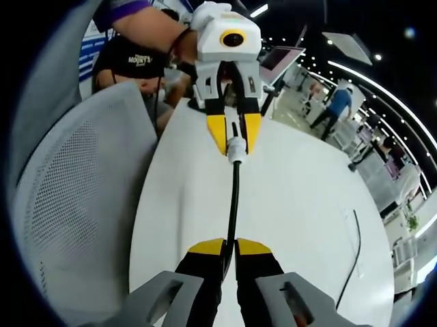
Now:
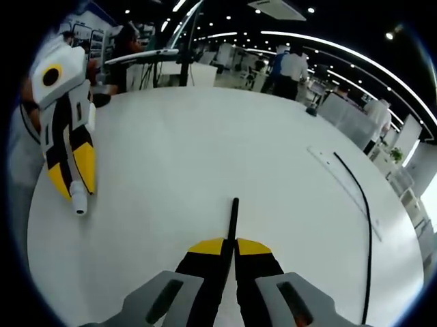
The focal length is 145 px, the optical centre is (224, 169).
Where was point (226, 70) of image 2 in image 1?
[286, 87]
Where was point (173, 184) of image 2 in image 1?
[274, 208]
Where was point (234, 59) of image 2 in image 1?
[296, 78]
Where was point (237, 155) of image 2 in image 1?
[302, 199]
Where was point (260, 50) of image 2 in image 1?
[322, 77]
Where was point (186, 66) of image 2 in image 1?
[270, 98]
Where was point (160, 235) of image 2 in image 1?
[268, 232]
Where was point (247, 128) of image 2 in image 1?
[309, 179]
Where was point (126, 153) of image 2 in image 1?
[245, 177]
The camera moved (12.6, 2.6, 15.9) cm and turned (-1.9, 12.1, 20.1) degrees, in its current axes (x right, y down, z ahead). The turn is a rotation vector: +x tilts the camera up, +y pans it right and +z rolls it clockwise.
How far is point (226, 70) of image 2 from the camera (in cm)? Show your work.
Match in image 1: (286, 87)
Lens distortion: too large to triangulate
Depth by eye ~ 450.0 cm
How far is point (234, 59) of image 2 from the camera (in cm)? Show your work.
Match in image 1: (296, 78)
Lens distortion: too large to triangulate
Depth by eye ~ 422.5 cm
